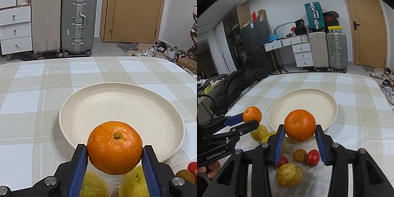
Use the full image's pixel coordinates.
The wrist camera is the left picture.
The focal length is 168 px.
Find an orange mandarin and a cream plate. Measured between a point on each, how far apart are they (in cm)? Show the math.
Orange mandarin: pixel (115, 144), depth ≈ 11.4 cm
Cream plate: pixel (118, 103), depth ≈ 36.8 cm
Gap across the image ≈ 3.3 cm
Depth gap = 36.8 − 11.4 = 25.4 cm
Total distance = √(gap across the image² + depth gap²) = √(3.3² + 25.4²) = 25.6 cm
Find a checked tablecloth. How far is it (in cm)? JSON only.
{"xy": [9, 111], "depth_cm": 31.0}
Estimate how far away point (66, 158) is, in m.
0.24
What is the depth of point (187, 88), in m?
0.48
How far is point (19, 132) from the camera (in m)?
0.27
